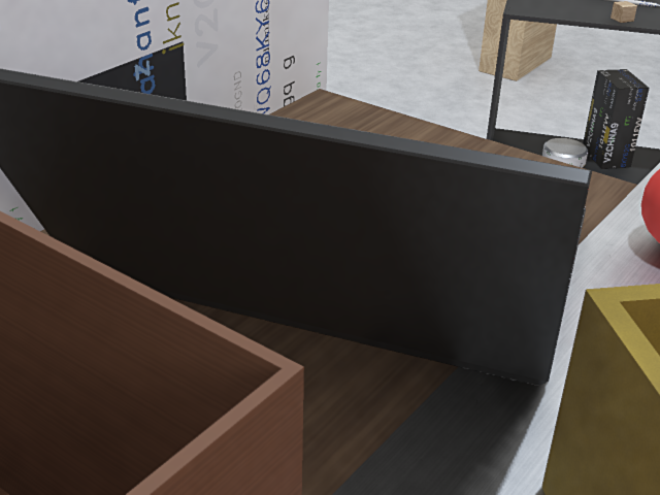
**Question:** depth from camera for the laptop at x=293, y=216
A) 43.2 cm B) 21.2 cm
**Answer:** A

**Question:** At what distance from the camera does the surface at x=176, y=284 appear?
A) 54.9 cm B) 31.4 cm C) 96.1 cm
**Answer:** A

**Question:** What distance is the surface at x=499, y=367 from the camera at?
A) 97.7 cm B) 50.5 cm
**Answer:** B

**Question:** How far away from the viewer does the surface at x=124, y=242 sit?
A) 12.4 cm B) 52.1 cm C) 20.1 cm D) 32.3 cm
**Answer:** B

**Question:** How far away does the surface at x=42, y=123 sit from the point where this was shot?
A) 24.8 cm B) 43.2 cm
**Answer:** B

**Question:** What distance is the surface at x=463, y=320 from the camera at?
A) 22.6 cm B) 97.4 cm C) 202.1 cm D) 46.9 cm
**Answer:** D

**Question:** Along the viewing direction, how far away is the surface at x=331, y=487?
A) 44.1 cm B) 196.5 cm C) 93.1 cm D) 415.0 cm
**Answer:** A

